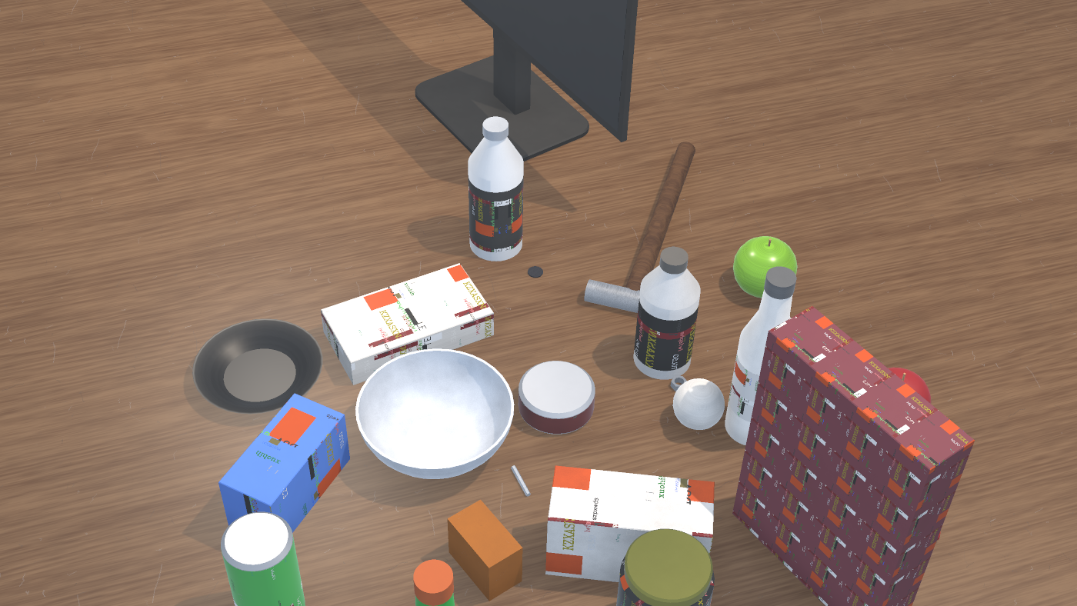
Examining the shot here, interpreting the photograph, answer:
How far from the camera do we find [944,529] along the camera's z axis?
1451mm

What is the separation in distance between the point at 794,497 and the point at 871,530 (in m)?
0.102

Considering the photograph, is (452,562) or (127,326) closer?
(452,562)

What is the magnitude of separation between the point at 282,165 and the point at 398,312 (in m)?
0.359

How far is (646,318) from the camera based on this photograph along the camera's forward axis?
153.8cm

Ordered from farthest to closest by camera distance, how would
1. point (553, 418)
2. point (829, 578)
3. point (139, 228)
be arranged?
point (139, 228)
point (553, 418)
point (829, 578)

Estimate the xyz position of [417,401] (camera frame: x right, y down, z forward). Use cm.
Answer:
(-13.5, 10.9, 154.8)

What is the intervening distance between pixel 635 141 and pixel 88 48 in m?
0.816

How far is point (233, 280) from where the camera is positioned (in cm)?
169.4

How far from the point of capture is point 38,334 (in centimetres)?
162.4

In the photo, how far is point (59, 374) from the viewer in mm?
1580

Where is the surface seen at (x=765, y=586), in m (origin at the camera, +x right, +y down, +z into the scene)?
(0.228, 0.285, 1.398)

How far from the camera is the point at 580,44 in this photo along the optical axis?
66.03 inches

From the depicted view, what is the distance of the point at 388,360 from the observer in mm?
1577

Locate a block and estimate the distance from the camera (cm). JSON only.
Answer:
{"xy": [485, 550], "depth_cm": 135.3}

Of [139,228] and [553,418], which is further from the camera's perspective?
[139,228]

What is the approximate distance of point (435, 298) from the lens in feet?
5.325

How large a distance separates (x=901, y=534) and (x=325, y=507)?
592mm

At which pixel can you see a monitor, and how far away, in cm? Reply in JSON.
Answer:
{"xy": [563, 52], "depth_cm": 171.9}
